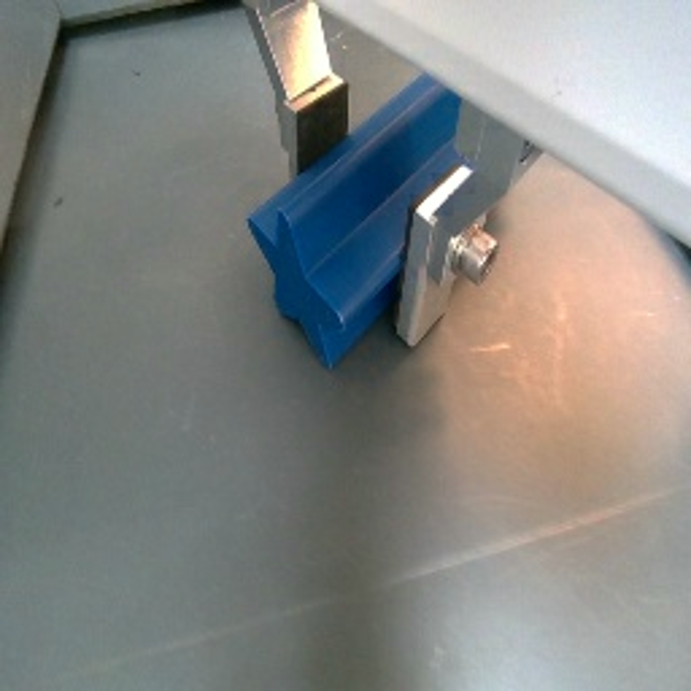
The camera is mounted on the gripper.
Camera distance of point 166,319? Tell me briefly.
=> Depth: 15.0 centimeters.
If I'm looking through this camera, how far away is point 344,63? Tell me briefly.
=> Approximately 21.8 centimeters.
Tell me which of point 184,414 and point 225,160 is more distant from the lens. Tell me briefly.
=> Looks like point 225,160.
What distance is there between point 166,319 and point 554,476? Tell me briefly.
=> About 13.1 centimeters.
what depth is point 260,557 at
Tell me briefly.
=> 11.4 centimeters, roughly.
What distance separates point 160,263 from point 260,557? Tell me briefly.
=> My estimate is 9.5 centimeters.
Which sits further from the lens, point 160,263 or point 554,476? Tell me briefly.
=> Point 160,263, it's more distant.
